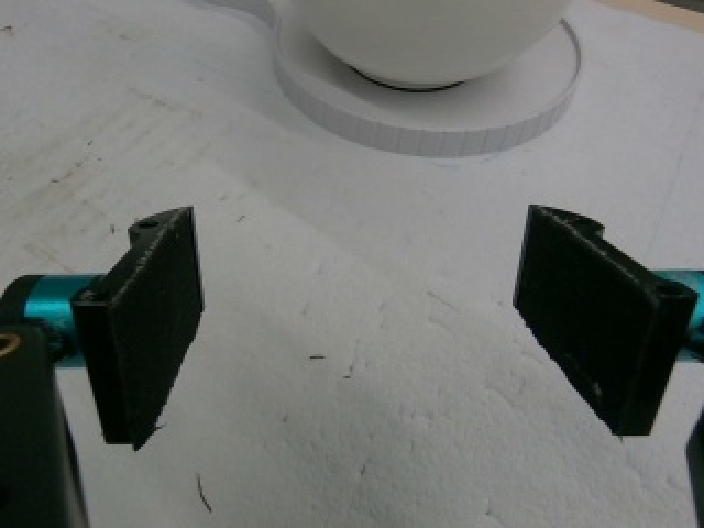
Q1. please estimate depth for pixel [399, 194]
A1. about 8.3 inches

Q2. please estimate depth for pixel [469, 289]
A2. about 7.3 inches

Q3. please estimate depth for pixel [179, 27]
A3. about 11.3 inches

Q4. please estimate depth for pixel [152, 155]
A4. about 8.6 inches

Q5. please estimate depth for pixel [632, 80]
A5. about 10.7 inches

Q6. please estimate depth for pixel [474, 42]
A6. about 7.6 inches

